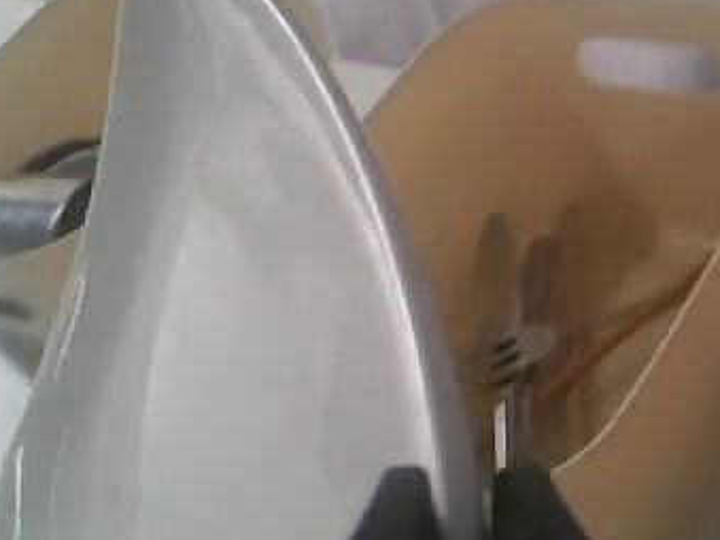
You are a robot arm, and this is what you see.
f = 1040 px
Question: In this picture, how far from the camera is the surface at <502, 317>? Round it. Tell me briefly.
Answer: 54 centimeters or so.

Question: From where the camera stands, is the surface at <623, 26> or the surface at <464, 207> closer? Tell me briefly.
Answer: That's the surface at <623, 26>.

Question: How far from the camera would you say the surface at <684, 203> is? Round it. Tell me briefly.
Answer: I'd say 50 centimeters.

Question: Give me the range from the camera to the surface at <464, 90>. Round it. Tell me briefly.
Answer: Depth: 51 centimeters.

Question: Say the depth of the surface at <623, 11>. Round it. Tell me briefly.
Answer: Maybe 46 centimeters.

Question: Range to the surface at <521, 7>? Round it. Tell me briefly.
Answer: I'd say 48 centimeters.

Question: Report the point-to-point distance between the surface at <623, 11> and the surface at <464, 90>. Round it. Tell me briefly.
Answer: It's about 9 centimeters.

